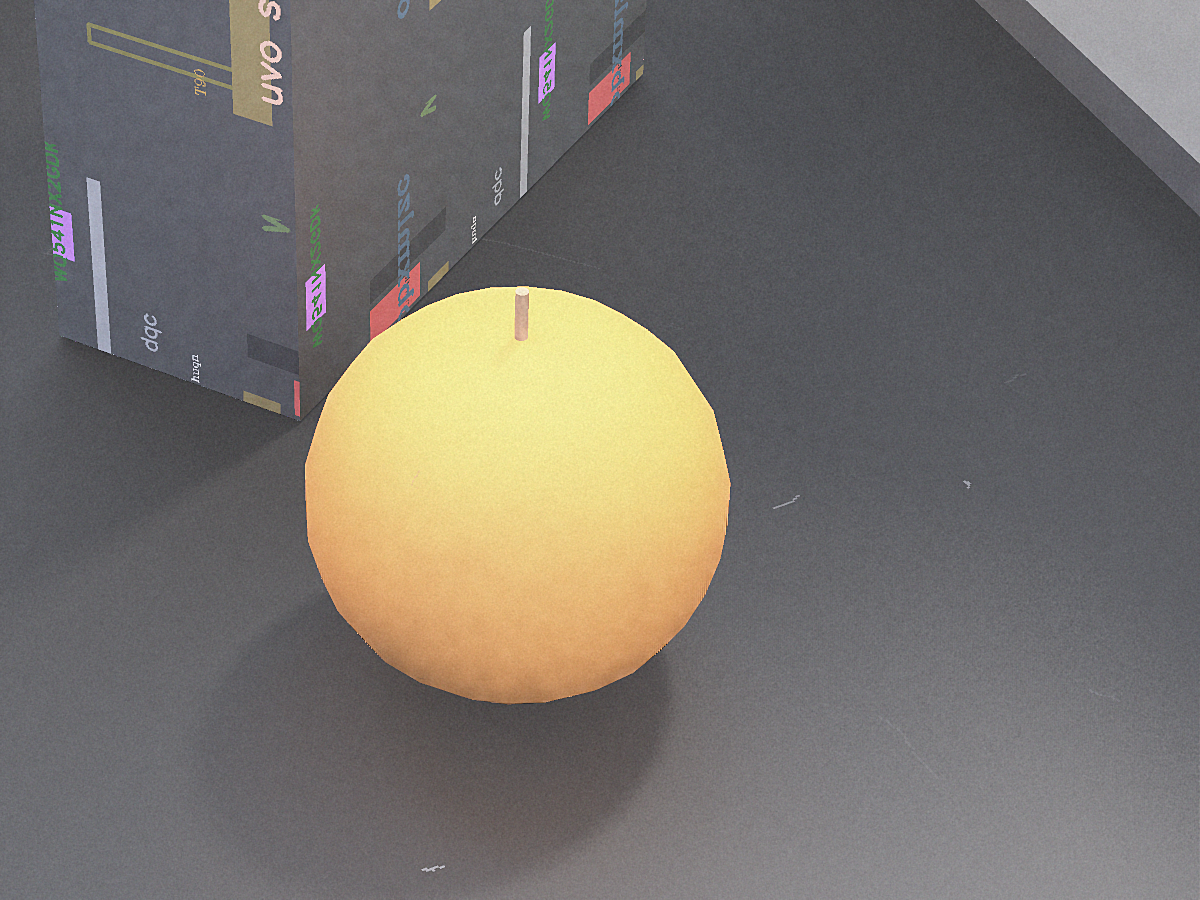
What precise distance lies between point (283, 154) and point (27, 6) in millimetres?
193

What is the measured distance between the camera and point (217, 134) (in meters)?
0.695

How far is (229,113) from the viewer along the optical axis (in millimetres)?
691

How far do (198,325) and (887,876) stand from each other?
0.197m

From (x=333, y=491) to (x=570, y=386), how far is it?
4.8 cm

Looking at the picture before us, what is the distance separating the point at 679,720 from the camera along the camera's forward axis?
662 millimetres

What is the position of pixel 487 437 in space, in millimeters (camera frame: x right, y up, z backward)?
(-20, 2, -618)

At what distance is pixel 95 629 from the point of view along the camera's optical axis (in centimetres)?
67.7

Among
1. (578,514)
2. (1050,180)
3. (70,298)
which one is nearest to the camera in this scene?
(578,514)

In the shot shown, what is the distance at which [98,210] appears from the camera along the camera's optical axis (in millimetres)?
723

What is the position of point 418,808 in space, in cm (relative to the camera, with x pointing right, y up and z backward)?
(-3.3, -6.6, -64.0)

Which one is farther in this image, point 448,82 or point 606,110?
point 606,110

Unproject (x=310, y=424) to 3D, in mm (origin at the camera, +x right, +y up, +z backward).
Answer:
(-61, 5, -730)

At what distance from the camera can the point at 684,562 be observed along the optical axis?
2.077ft

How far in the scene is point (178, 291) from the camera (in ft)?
2.380

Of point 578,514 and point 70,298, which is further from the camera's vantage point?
point 70,298

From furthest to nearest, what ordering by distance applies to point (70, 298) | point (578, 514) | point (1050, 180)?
point (1050, 180) > point (70, 298) > point (578, 514)

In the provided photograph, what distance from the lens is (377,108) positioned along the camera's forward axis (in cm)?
71.6

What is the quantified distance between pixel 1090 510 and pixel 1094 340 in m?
0.060

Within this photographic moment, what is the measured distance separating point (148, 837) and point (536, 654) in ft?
0.257

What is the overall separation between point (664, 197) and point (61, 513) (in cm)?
17.3

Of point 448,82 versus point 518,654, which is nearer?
point 518,654

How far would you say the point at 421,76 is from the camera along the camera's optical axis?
0.730 metres
